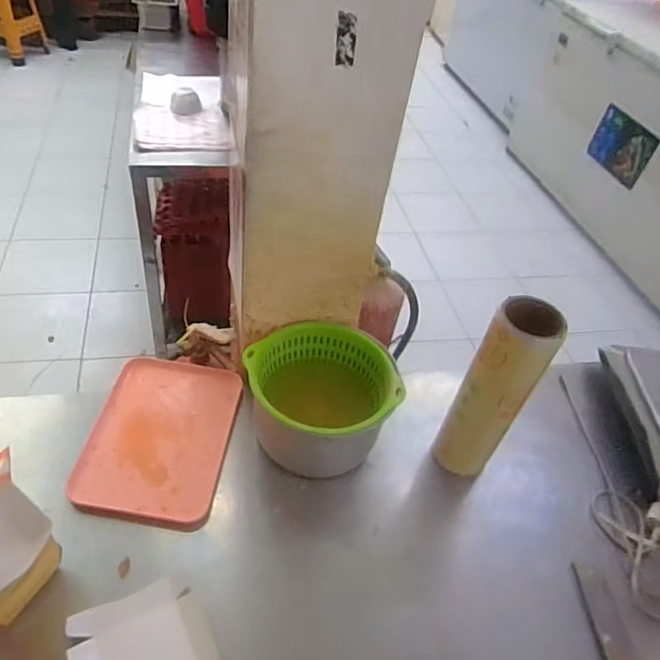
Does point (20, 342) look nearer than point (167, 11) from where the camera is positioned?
Yes

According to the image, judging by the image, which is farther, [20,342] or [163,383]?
[20,342]

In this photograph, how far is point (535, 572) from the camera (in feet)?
2.806

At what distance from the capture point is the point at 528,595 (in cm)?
83.4

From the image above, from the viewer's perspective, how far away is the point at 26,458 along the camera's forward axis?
83.3 cm

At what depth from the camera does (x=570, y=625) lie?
0.810m

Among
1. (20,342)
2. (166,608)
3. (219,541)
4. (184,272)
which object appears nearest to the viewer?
(166,608)

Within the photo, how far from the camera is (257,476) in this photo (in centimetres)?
87.0

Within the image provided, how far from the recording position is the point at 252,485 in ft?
2.817

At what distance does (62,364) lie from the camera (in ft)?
6.986

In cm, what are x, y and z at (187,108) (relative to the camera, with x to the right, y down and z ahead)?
(-46.3, -70.7, 179.9)

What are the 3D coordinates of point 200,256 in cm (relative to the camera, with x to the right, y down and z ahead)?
(-45.1, -24.9, 189.4)

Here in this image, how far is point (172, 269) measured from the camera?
191.8cm

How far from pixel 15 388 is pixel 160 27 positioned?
1.675m

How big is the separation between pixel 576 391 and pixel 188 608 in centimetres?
87.1

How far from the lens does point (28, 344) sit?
2185mm

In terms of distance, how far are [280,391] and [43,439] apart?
1.303 ft

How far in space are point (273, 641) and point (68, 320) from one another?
1867 mm

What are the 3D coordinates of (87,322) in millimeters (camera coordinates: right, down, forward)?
(-1034, -31, 2284)

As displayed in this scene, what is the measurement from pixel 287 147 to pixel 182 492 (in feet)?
1.729

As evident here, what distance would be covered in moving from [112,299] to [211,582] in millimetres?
1827

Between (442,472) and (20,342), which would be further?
(20,342)

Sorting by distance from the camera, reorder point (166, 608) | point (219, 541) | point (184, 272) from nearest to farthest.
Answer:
point (166, 608) → point (219, 541) → point (184, 272)
